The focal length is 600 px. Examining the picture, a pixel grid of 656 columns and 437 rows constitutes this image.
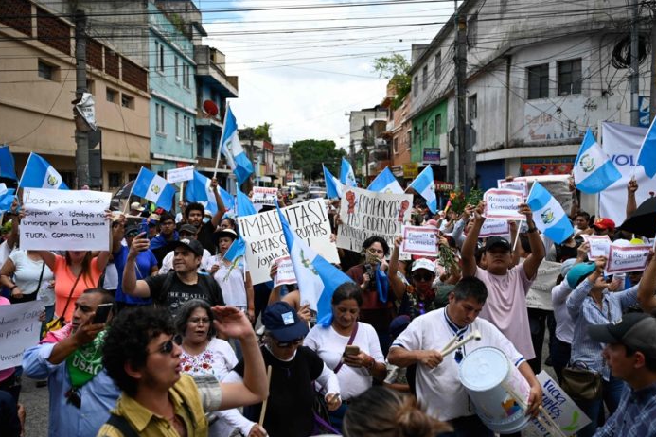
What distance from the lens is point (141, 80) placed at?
2715 centimetres

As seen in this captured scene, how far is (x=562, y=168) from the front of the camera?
825 inches

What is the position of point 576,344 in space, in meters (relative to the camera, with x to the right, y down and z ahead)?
(1.96, 1.00, 4.75)

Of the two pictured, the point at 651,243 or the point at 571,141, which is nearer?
the point at 651,243

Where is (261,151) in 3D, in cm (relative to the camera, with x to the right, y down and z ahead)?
(-850, -856, 7633)

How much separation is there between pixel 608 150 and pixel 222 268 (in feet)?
19.7

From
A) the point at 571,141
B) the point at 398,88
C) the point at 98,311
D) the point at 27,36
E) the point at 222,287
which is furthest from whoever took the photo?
the point at 398,88

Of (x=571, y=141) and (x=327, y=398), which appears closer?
(x=327, y=398)

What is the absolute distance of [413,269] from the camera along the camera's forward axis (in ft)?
18.5

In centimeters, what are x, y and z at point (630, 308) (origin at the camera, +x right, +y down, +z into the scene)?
(249, 74, 495)

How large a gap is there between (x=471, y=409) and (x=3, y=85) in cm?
1652

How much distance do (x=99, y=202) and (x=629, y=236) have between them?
6898 millimetres

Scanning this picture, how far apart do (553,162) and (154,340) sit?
2127 centimetres

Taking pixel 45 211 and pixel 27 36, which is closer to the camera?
pixel 45 211

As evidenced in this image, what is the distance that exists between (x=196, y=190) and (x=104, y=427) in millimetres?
11035

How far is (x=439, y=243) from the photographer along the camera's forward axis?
20.2 feet

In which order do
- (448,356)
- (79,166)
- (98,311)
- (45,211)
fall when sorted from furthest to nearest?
(79,166), (45,211), (448,356), (98,311)

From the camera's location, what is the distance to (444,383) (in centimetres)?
368

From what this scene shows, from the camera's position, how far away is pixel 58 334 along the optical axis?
3510 millimetres

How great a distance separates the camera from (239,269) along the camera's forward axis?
6.78 m

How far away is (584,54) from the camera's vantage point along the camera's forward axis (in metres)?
20.3

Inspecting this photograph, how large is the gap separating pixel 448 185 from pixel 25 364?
21.3 m

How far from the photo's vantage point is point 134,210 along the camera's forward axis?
11.7 metres
